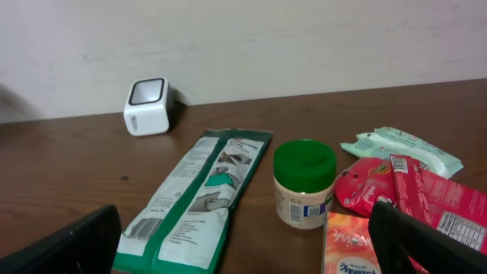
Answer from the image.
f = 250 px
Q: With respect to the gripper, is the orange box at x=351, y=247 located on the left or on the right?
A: right
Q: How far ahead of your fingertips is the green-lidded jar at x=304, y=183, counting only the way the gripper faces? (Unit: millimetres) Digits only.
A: 129
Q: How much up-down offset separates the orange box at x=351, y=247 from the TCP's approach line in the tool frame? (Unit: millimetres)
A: 114 down
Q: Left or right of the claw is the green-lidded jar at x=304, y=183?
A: right
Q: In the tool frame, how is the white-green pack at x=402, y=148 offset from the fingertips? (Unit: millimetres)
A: 221 to the right, 86 down, 231 forward
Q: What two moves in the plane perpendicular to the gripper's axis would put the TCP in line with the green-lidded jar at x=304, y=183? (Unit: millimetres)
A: 61 to the right, 71 down
